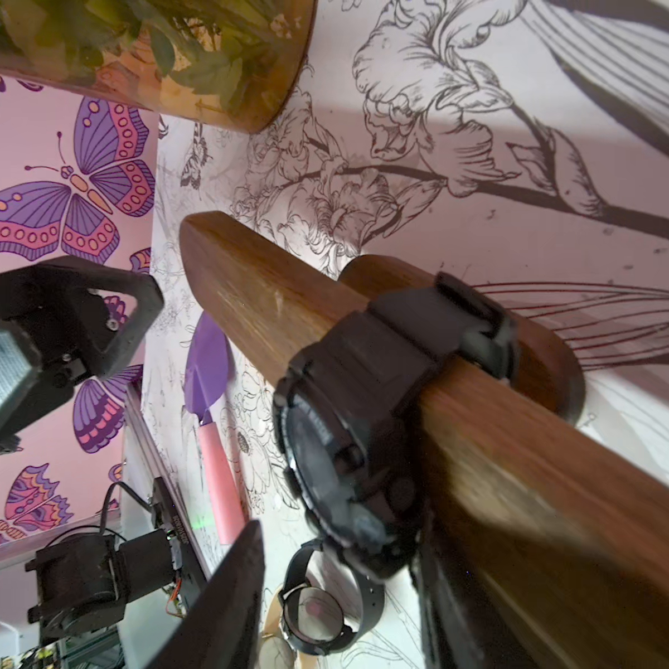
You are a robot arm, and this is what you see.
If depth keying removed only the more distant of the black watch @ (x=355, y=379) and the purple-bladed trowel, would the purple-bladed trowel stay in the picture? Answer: No.
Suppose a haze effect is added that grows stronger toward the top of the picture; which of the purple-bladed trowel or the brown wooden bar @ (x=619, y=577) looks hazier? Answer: The purple-bladed trowel.
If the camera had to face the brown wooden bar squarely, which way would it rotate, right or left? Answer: Right.
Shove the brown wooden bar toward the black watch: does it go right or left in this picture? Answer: Left.
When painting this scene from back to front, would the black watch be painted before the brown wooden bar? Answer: Yes.
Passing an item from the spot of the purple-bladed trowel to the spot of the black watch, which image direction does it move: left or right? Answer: Right.
